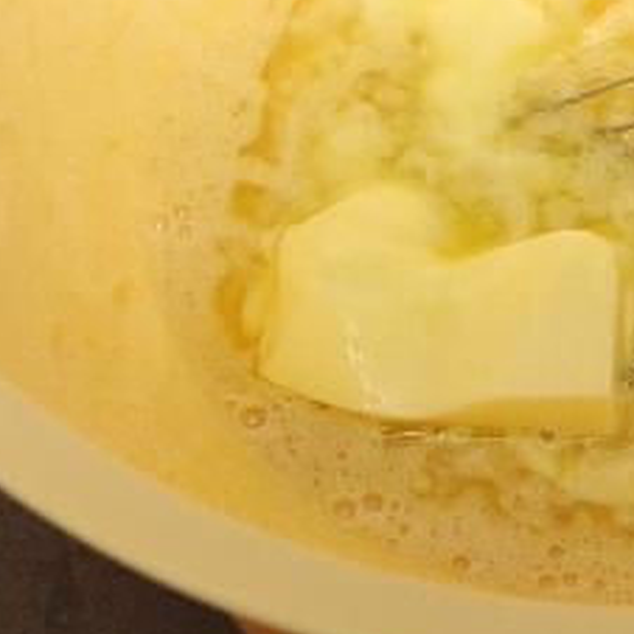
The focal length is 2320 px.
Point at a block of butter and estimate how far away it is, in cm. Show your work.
Position in the image: (441, 318)
Endpoints: (256, 290), (618, 346)
Span in the image = sqrt((618 - 256)**2 + (346 - 290)**2) = 366 px
Physical span ~ 5.8 cm
Distance from the camera = focal length * physical span / span in the image = 2320 * 5.8 / 366 = 36.8 cm
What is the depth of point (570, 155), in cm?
41.1
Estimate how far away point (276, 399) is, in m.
0.377
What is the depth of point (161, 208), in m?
0.397
